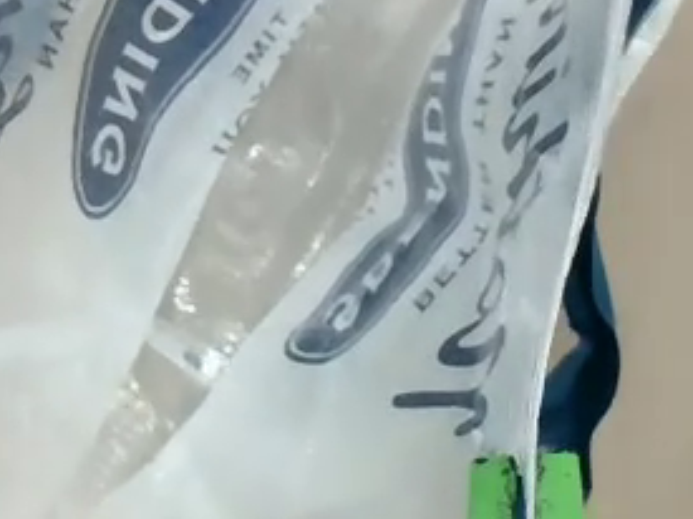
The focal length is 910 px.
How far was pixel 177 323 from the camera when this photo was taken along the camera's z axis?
1.035 feet

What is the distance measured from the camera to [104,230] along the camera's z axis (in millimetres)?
308

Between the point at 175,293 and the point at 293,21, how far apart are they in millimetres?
103

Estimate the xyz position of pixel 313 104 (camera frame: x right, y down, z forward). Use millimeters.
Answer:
(-12, -53, 307)

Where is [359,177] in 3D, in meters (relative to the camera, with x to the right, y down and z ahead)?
(0.004, -0.027, 0.302)

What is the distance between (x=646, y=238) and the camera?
34.1cm

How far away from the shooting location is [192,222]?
0.315 meters

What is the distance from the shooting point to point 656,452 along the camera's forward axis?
1.129 ft

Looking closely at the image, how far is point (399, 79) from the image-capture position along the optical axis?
298 millimetres

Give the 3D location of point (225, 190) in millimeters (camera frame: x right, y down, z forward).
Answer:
(-42, -24, 314)

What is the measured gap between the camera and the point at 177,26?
295 mm

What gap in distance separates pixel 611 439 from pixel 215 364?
0.518 ft

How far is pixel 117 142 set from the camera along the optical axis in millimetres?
300

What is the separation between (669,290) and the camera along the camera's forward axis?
1.121 feet
